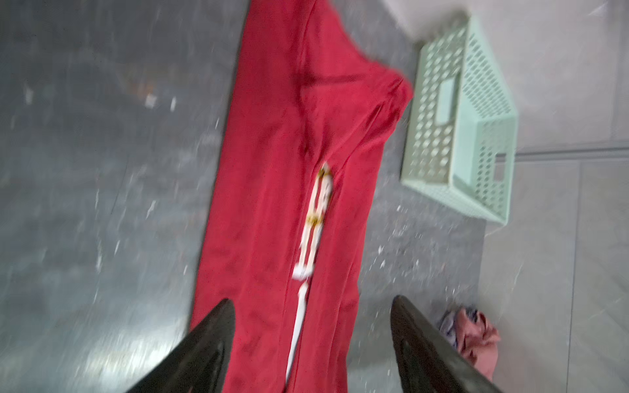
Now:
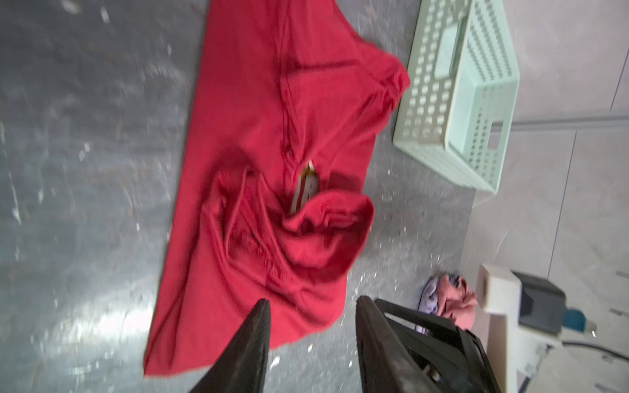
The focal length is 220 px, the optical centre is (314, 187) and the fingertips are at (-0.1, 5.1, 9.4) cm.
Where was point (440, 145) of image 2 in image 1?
[445, 184]
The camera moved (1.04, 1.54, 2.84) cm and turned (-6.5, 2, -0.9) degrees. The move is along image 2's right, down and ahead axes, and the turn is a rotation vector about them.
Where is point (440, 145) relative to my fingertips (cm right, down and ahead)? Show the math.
Match in image 1: (445, 184)
Lens distortion: small, but non-square pixels can throw off triangulation
Estimated depth ≈ 28.2 cm
Right of the camera ≈ 16.1 cm
Down from the camera ≈ -5.1 cm
From the fingertips = (right, down, depth) - fingertips = (16.1, -5.1, 28.2) - (-0.1, 5.1, 9.4) = (16.2, -10.2, 18.8) cm
Would the fingertips close on that exact spot? no
